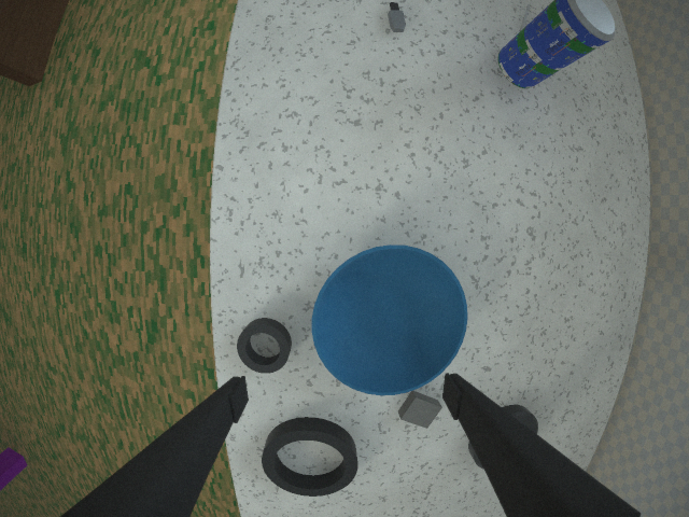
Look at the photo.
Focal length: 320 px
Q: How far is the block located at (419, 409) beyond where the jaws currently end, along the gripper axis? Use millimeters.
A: 125 millimeters
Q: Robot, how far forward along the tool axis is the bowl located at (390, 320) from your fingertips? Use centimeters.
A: 13.7 centimeters
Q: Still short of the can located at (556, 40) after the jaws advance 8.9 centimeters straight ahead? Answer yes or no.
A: no
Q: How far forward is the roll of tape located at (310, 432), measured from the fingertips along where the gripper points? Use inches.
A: 4.4 inches
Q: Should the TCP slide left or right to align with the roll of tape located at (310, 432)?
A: left
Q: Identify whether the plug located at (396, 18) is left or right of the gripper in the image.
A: right
